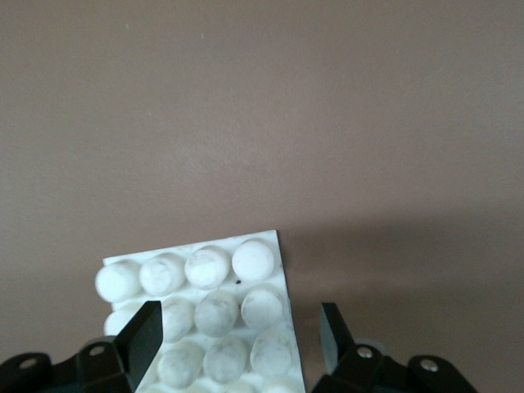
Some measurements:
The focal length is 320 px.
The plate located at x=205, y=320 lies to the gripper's left.
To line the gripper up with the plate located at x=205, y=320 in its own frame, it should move 0.026m to the left and 0.022m down.
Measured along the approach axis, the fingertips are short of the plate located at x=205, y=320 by 0.035m.
